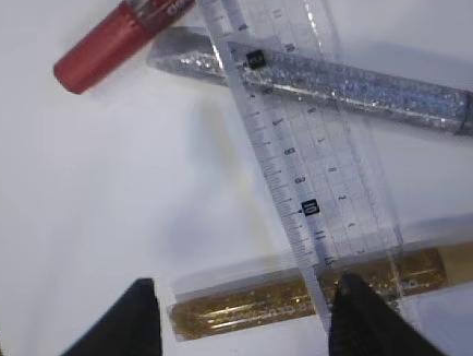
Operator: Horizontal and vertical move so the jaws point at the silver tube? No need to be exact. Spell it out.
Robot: Two inches to the right / one inch up
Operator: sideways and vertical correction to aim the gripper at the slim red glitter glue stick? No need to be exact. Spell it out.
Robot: One inch to the left / two inches up
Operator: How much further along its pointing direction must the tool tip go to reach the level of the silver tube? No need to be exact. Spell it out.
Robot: Two inches
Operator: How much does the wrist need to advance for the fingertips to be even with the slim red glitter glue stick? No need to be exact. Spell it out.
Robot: Three inches
